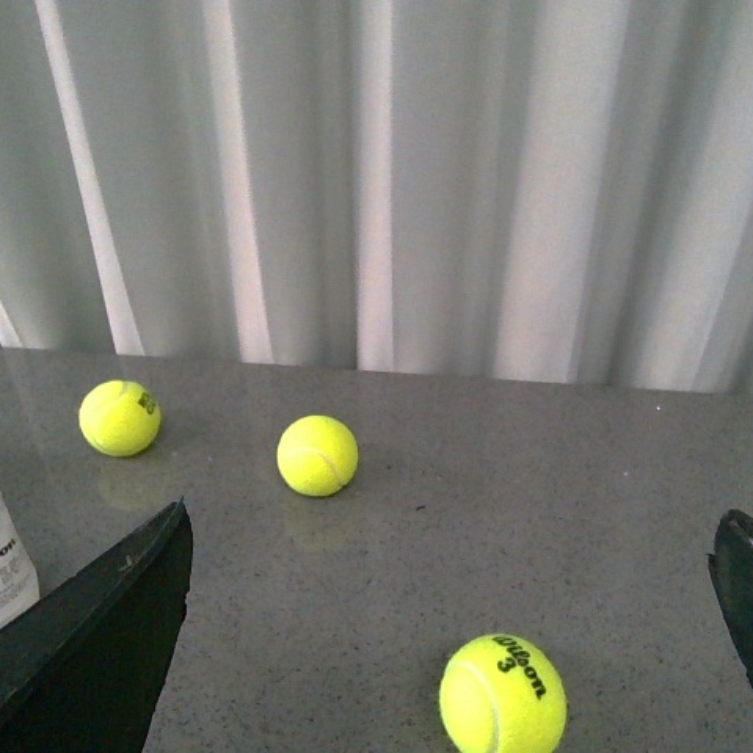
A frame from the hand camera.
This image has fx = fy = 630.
Query: Left or right: where is the lettered tennis ball at (x=504, y=705) relative to the jaws? Answer in a sentence.
Result: Relative to the end effector, the lettered tennis ball at (x=504, y=705) falls on the right.
Query: What's the approach-axis offset to the lettered tennis ball at (x=504, y=705) from the fingertips? Roughly is fine. Answer in a sentence.
Result: In the pointing direction, the distance still to close between the jaws and the lettered tennis ball at (x=504, y=705) is 11 centimetres.
